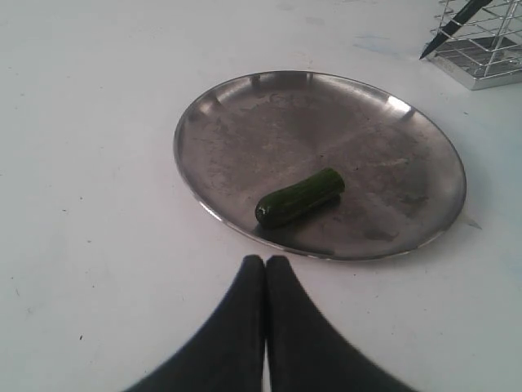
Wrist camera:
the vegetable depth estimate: 31.3 centimetres
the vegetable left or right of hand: Right
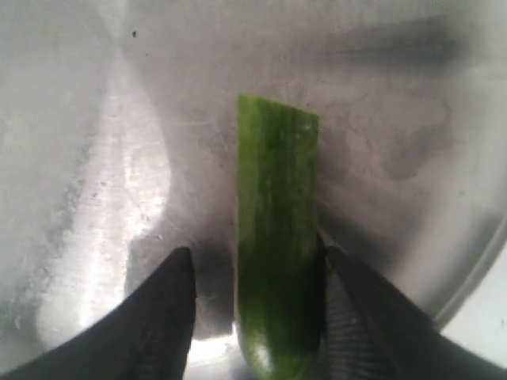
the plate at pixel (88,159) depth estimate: 12.5 centimetres
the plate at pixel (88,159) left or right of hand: Left
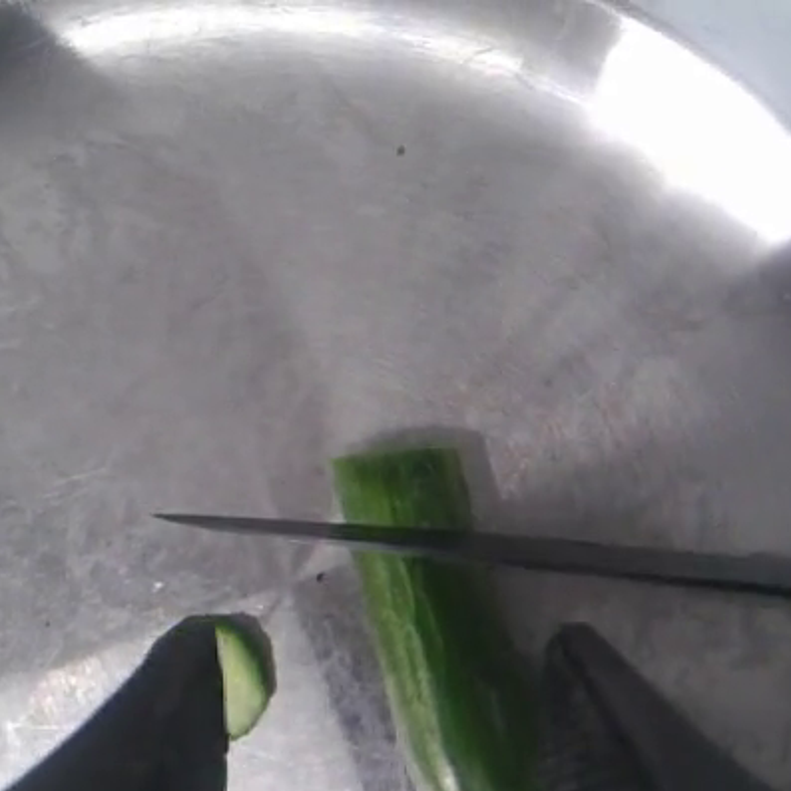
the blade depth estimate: 19.1 centimetres
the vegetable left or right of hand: Right
